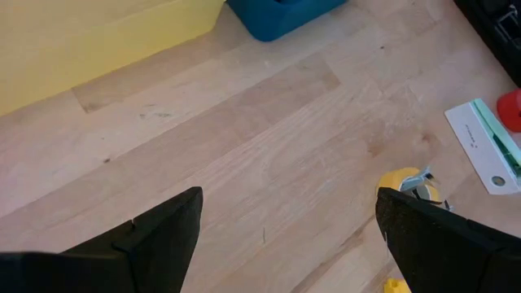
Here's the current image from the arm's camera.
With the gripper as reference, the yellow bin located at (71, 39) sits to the left.
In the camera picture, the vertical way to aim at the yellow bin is up.
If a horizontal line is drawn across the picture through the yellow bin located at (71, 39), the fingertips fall below it.
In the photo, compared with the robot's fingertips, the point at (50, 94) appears higher.
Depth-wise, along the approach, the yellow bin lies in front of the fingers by 3.9 inches.
